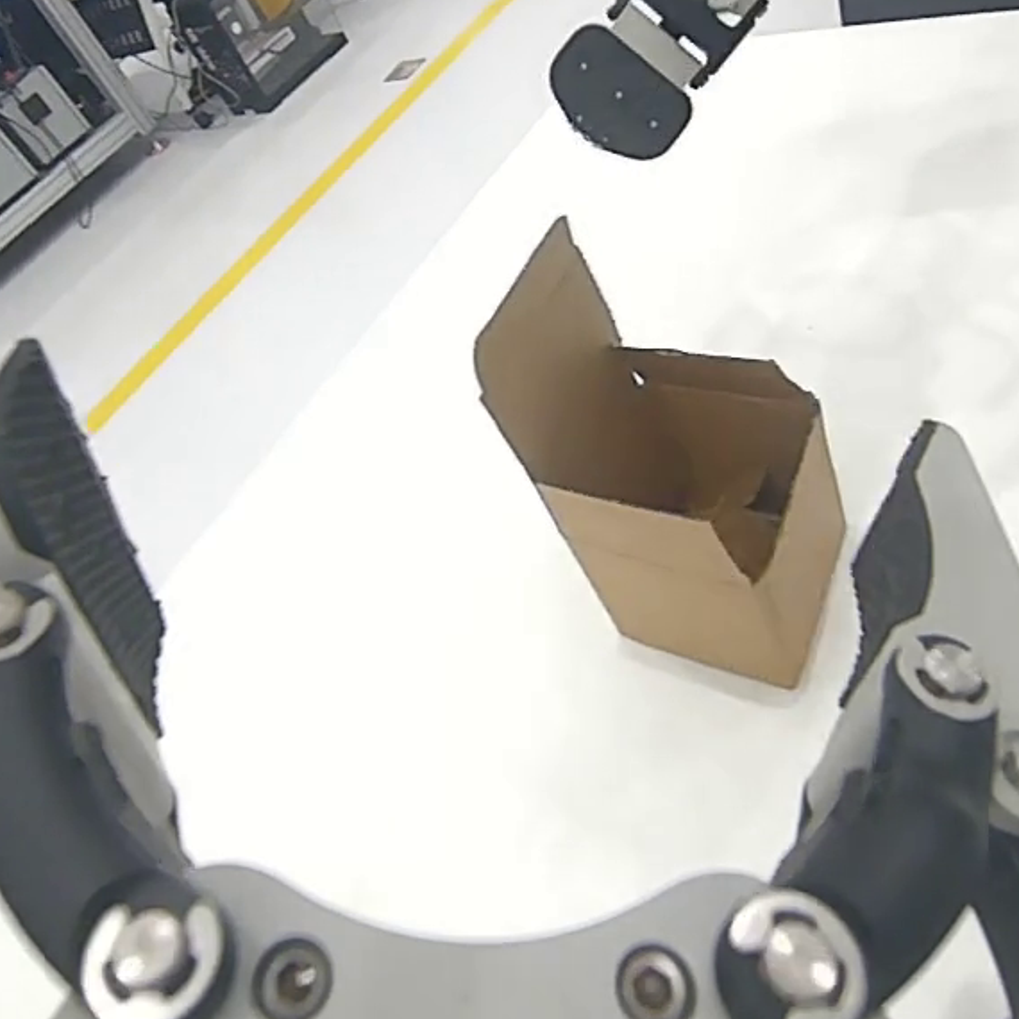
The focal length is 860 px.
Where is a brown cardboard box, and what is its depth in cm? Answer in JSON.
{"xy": [682, 472], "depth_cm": 38.2}
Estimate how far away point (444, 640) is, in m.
0.427
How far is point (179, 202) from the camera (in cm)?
278.9
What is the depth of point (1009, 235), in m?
0.451
